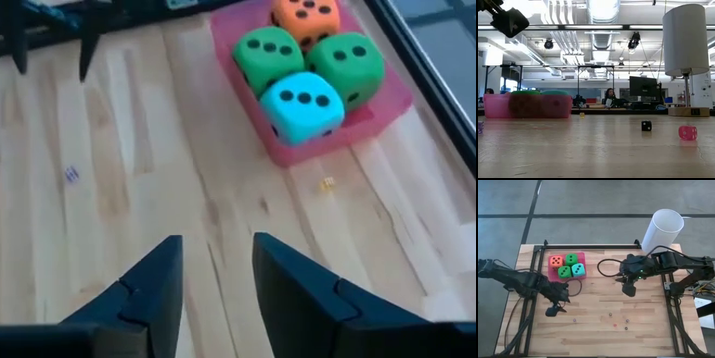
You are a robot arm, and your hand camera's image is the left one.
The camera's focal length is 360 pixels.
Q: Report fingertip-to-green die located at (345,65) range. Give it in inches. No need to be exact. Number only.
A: 17
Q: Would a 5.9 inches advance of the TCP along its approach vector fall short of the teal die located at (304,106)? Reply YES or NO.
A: YES.
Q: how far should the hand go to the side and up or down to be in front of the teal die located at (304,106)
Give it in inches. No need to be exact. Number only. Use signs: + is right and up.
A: (5, 0)
